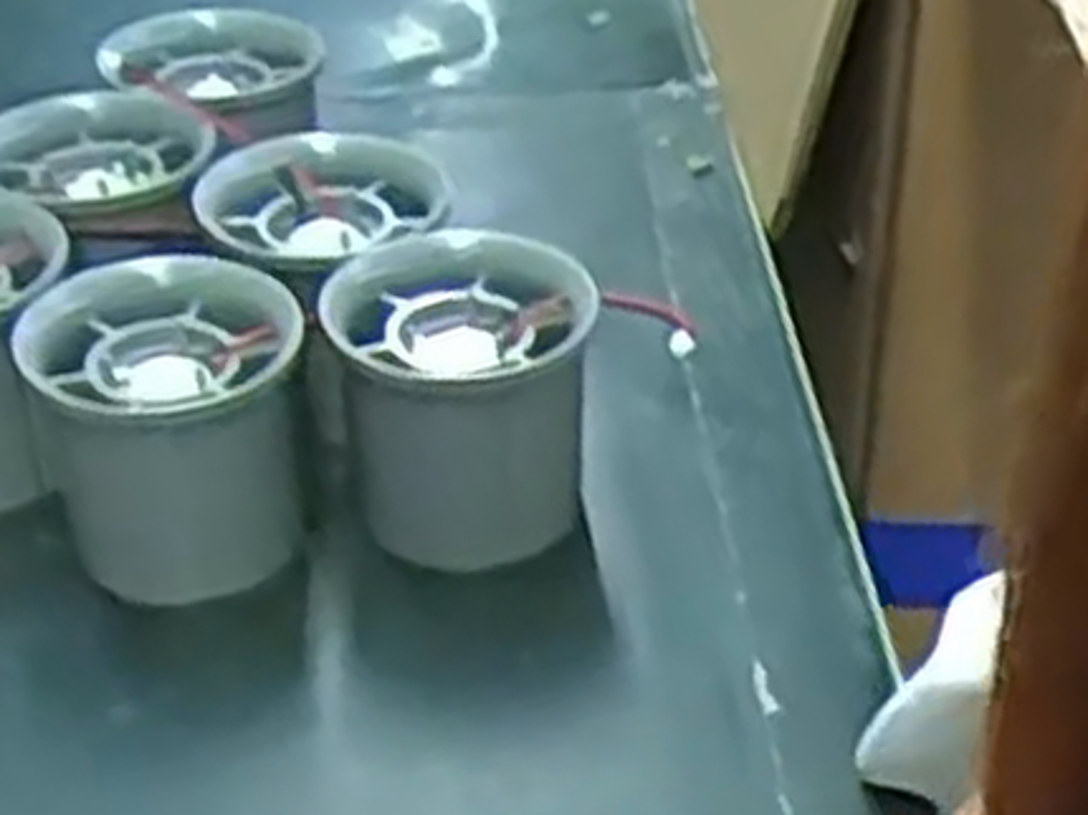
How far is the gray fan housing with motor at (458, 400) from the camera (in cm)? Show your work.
Edge pixels: (458, 229), (458, 574)
Real size ≈ 7.3 cm
Size in the image = 574 - 229 = 345 px
Focal length ≈ 1930 px
Depth = focal length · real size / size in the image = 1930 · 7.3 / 345 = 40.8 cm
